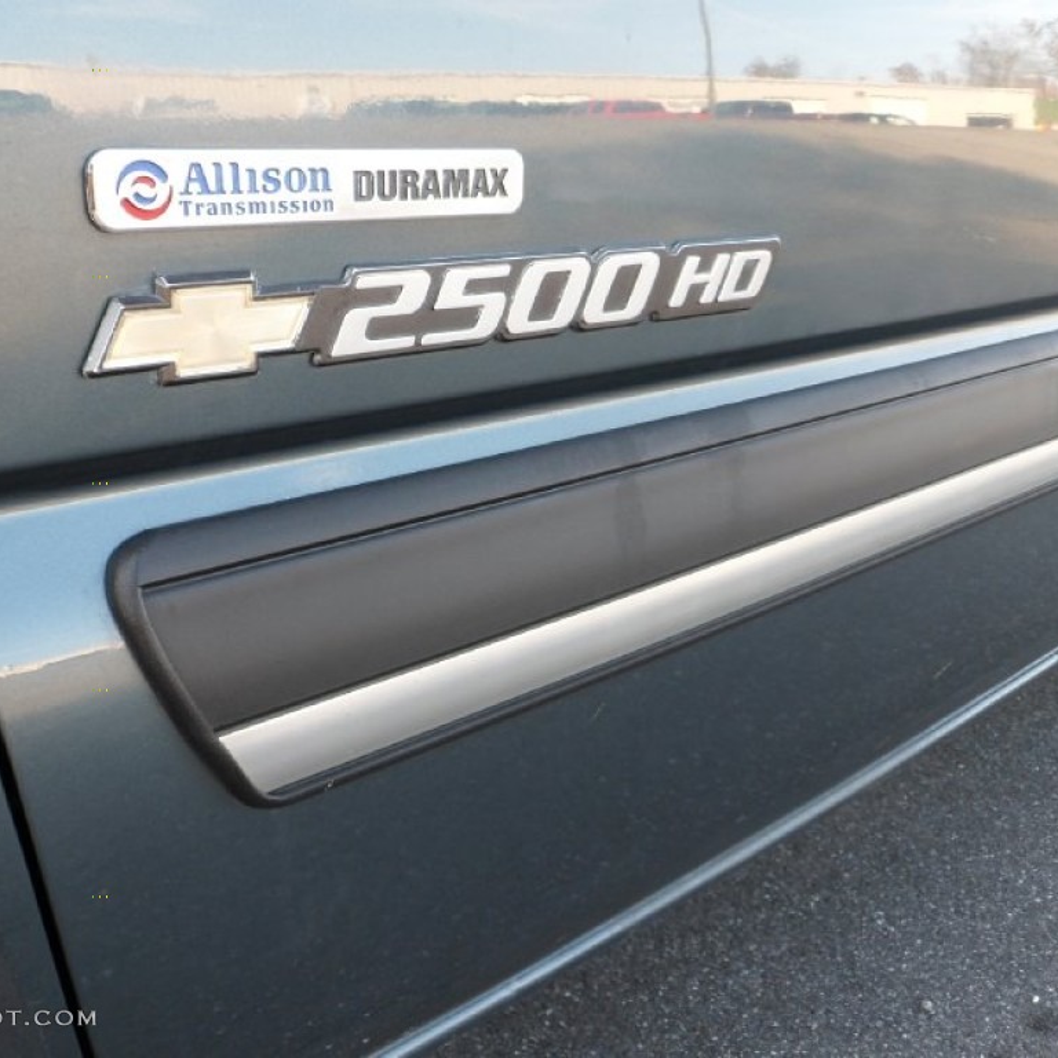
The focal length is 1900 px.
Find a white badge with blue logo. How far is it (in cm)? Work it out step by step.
Pixel: (294, 185)
Endpoints: (87, 189), (522, 185)
Apparent size = √((522 − 87)² + (189 − 185)²) = 435 px
True size ≈ 20.0 cm
Distance from the camera = focal length × true size / apparent size = 1900 × 20.0 / 435 = 87.4 cm
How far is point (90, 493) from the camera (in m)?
0.86
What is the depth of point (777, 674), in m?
1.20
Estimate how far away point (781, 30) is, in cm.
109.2
